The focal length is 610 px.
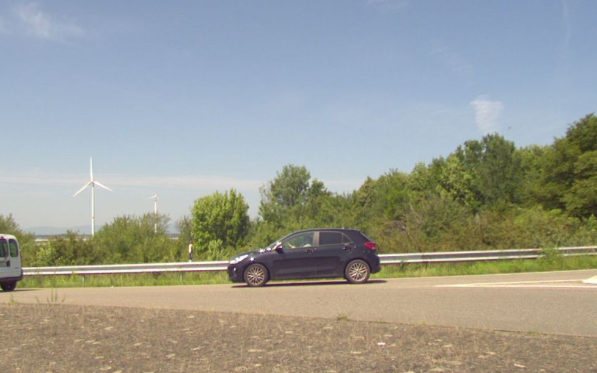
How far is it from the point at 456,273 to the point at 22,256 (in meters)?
13.0

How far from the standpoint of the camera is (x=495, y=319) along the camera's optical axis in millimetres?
8353

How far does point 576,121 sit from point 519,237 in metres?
17.9

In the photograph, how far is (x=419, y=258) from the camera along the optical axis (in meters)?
19.2

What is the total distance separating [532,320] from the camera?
8.23m

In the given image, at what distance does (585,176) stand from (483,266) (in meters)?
19.6

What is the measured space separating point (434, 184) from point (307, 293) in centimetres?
6867

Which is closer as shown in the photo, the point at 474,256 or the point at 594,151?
the point at 474,256

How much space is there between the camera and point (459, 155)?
3120 inches

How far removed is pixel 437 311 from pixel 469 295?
2.23m

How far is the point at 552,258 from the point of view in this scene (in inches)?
764

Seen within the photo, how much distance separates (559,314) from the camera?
881cm

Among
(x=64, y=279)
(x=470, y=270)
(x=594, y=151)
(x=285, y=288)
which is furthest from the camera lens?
(x=594, y=151)

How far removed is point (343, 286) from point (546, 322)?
7.19m

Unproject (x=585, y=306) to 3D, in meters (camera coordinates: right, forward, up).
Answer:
(4.17, 9.36, -1.73)

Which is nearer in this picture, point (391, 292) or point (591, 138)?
point (391, 292)

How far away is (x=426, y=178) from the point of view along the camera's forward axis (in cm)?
8129

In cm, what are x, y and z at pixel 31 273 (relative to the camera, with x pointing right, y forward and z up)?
(-808, 1764, -257)

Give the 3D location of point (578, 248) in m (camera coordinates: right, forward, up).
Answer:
(8.59, 19.77, -1.89)

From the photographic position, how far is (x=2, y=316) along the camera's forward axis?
28.8 feet

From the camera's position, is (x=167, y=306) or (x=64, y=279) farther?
(x=64, y=279)

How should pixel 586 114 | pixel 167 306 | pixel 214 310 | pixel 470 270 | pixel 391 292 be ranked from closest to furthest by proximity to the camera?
pixel 214 310 → pixel 167 306 → pixel 391 292 → pixel 470 270 → pixel 586 114

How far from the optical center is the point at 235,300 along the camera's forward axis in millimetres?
11537
